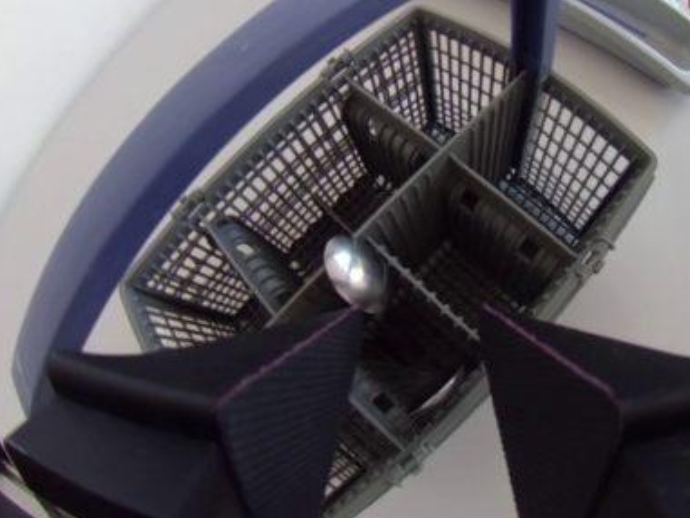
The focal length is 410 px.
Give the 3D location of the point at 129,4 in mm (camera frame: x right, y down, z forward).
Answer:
(-322, -333, 437)

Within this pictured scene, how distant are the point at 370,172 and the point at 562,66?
19.2 centimetres

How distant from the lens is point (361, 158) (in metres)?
0.256

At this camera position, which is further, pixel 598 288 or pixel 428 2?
pixel 428 2

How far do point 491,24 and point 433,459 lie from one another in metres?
0.355

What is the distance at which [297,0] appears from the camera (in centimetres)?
6.8

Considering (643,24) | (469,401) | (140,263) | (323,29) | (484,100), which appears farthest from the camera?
(643,24)

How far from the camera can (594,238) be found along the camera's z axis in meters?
0.137

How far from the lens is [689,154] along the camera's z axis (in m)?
0.230

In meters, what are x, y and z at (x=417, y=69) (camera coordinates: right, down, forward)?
(0.041, -0.113, 0.225)

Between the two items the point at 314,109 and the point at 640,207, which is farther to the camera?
the point at 640,207

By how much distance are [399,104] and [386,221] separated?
4.23 inches

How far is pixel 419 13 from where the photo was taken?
7.32 inches

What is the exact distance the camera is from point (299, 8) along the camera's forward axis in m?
0.068

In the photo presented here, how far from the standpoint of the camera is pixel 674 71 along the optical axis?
21.6 centimetres

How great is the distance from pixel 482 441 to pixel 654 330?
13.6 cm

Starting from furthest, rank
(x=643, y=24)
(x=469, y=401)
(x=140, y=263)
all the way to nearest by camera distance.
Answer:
(x=643, y=24) > (x=140, y=263) > (x=469, y=401)

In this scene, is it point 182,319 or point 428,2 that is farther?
point 428,2

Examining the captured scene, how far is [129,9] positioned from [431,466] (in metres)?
0.629

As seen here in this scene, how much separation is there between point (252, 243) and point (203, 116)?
152 millimetres

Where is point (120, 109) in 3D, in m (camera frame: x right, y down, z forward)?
(-0.274, -0.163, 0.412)

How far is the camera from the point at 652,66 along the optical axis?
0.228 meters

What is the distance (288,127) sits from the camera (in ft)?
0.636
